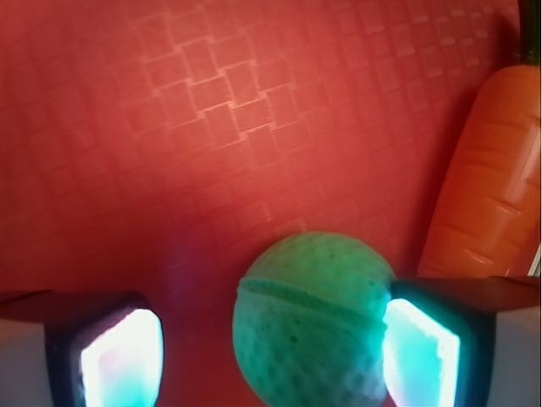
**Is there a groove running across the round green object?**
Yes, a groove runs across the round green object.

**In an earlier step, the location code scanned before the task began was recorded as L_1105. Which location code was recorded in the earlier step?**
The recorded location code was L_1105.

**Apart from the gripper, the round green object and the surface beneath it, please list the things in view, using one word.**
Carrot

**Give the 3D distance separating the spot at (495, 217) and the carrot at (491, 186). [centimetres]**
The carrot at (491, 186) lies at a distance from the spot at (495, 217) of about 0.8 centimetres.

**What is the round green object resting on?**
On a red textured surface

**Is the carrot at (491, 186) less than 4 centimetres away from where the picture was taken?**
No.

